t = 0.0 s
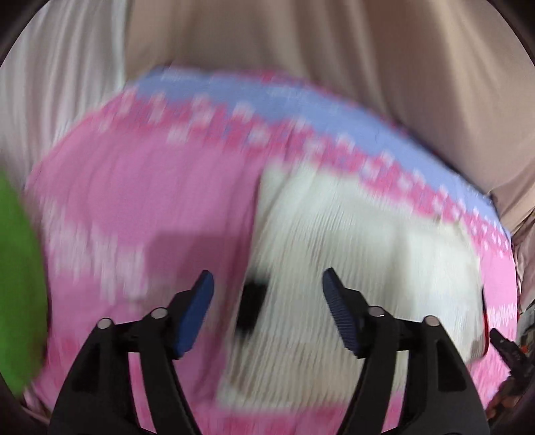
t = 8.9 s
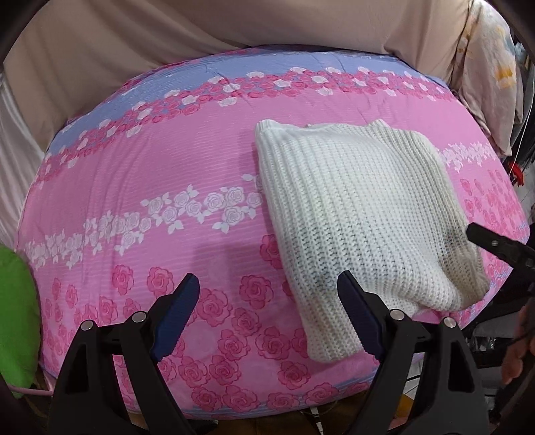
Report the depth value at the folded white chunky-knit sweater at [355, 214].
Roughly 16.3 centimetres from the viewpoint.

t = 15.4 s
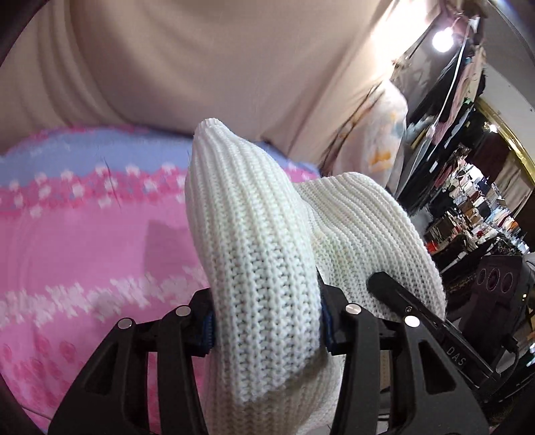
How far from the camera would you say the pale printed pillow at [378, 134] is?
The depth is 73.3 centimetres.

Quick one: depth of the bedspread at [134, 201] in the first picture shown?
17.9 centimetres.

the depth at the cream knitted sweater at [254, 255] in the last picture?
Close to 8.5 centimetres.

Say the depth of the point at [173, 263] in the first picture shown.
Maybe 16.7 centimetres.

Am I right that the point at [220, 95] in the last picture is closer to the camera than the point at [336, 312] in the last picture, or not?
No

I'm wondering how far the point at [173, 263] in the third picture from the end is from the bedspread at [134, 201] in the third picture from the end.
Estimated: 8.0 centimetres.

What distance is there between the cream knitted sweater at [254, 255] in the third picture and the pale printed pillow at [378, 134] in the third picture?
I'd say 88.8 centimetres.

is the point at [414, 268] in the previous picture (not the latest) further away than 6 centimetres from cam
Yes

